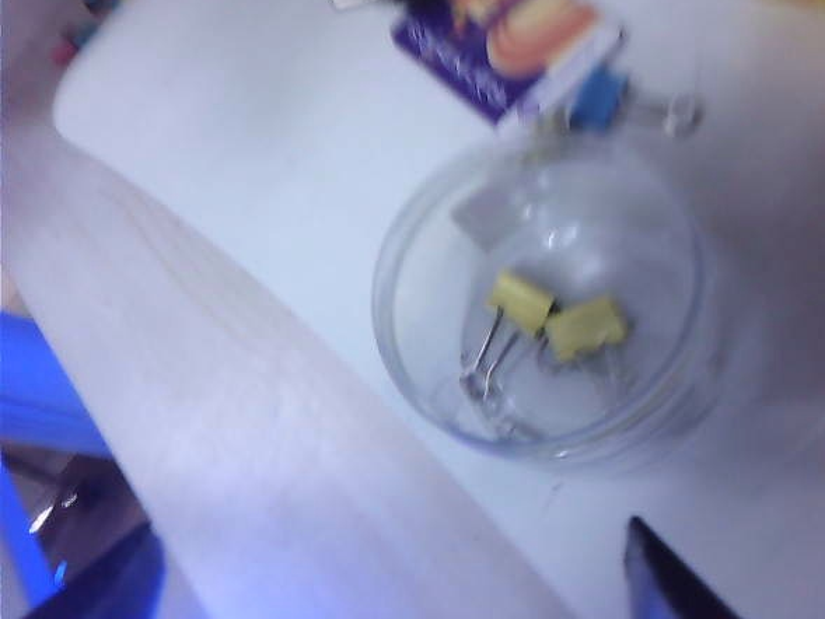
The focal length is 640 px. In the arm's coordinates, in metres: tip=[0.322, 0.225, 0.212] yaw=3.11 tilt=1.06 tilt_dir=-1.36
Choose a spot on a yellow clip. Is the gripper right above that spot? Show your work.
Yellow clip: at (577, 331)
Spot straight below the gripper: (598, 570)
Offset right in the image ~ 0.002 m
Offset up in the image ~ 0.077 m
Image right, in the arm's axes = (cos(yaw), sin(yaw)) = (cos(3.11), sin(3.11)) = (-1.000, 0.032)
Image up, in the arm's axes = (-sin(yaw), cos(yaw)) = (-0.032, -1.000)
Move = offset right * image right + offset up * image up = 0.002 * (-1.000, 0.032) + 0.077 * (-0.032, -1.000) = (-0.004, -0.077) m
New position = tip + move = (0.322, 0.225) + (-0.004, -0.077) = (0.318, 0.148) m
Distance to move = sqrt((-0.004)**2 + (-0.077)**2) = 0.077 m
Lined up (within 0.02 m)? 0.077 >= 0.02, so no
